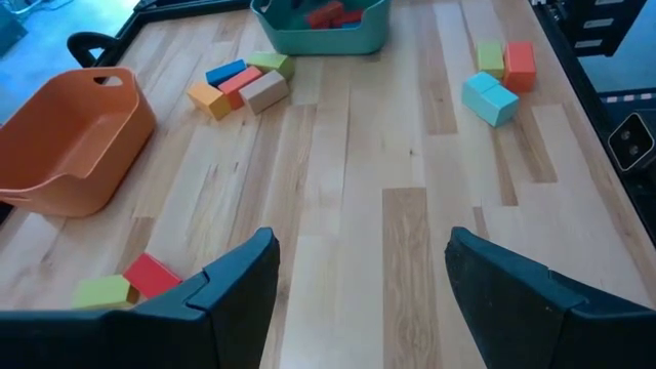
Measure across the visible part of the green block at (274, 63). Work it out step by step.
Real span ≈ 7.3 cm
Opposite edges: (249, 57), (294, 69)
Span in the image = √((294 - 249)² + (69 - 57)²) = 47 px
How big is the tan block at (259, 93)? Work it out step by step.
Real span ≈ 6.4 cm
Opposite edges: (245, 103), (284, 79)
Span in the image = √((284 - 245)² + (103 - 79)²) = 46 px
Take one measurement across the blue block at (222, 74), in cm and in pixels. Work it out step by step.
Real span ≈ 6.0 cm
Opposite edges: (207, 81), (245, 65)
Span in the image = √((245 - 207)² + (81 - 65)²) = 41 px
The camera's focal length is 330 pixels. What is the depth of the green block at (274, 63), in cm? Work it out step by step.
Distance from the camera = focal length × real span / span in the image = 330 × 7.3 / 47 = 51.3 cm
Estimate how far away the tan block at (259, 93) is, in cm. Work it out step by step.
Distance from the camera = focal length × real span / span in the image = 330 × 6.4 / 46 = 45.9 cm
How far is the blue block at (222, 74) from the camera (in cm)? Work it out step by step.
Distance from the camera = focal length × real span / span in the image = 330 × 6.0 / 41 = 48.3 cm
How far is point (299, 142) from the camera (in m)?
0.429
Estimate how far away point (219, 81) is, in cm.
48.6
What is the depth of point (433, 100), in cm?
43.4
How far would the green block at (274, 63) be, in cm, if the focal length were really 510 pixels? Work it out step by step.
Distance from the camera = focal length × real span / span in the image = 510 × 7.3 / 47 = 79.2 cm
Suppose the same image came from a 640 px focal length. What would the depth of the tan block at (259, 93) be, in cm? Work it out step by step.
Distance from the camera = focal length × real span / span in the image = 640 × 6.4 / 46 = 89.0 cm
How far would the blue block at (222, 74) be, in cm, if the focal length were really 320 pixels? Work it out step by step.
Distance from the camera = focal length × real span / span in the image = 320 × 6.0 / 41 = 46.8 cm
